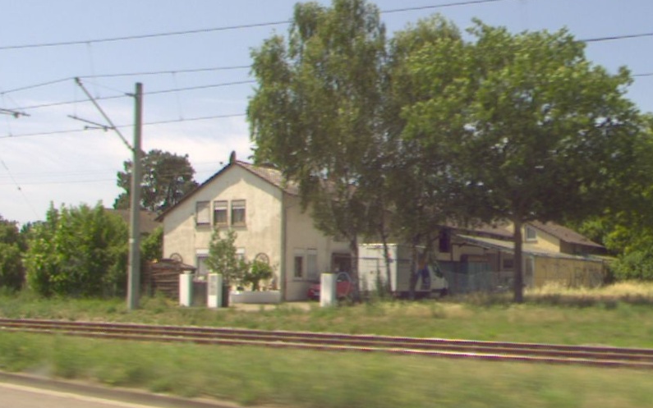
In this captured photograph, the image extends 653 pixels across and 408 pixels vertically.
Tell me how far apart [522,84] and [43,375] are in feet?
68.0

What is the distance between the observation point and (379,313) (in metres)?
23.2

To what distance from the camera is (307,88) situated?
3157 cm

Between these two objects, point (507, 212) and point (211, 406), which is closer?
point (211, 406)

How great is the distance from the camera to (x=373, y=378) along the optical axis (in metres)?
8.18

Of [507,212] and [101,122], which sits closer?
[101,122]

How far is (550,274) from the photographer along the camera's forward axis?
55.6 m

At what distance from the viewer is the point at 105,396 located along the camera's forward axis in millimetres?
8979

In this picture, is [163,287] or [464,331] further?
[163,287]

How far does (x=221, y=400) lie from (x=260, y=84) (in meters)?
25.1

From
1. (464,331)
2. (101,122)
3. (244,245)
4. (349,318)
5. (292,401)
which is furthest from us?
(244,245)

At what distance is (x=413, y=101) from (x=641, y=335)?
1632 centimetres

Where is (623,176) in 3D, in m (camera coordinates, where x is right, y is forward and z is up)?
(11.22, 29.29, 1.02)

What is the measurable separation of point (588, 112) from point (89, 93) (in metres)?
16.1

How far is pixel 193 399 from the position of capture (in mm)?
8125

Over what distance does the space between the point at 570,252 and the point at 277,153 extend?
144 ft

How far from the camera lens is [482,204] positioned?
32.3 m

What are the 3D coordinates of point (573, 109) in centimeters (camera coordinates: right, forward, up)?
(855, 2722, 318)

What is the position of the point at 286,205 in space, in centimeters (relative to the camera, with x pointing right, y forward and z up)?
(-198, 4307, -9)

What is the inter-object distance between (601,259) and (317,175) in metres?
42.6

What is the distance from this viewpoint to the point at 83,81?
84.1 ft

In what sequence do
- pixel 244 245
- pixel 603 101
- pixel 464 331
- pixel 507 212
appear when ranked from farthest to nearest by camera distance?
pixel 244 245 > pixel 507 212 > pixel 603 101 > pixel 464 331

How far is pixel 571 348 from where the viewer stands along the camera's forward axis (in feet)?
56.7
